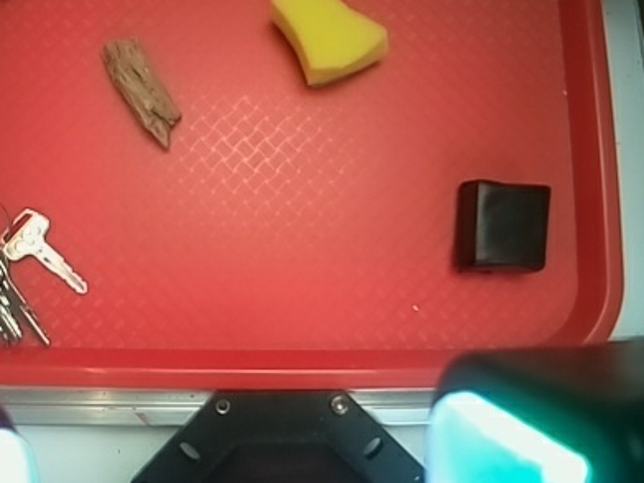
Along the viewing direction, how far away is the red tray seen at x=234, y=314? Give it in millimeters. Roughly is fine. 290
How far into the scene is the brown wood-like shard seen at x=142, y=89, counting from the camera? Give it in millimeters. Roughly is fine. 274
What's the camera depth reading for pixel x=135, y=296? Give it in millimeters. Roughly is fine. 281
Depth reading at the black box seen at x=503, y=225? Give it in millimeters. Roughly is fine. 299
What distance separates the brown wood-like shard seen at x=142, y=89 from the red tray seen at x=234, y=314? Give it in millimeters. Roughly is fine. 129
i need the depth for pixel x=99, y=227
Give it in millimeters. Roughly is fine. 281
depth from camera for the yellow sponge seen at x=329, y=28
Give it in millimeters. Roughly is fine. 278
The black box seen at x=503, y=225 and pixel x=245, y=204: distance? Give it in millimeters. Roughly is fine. 137
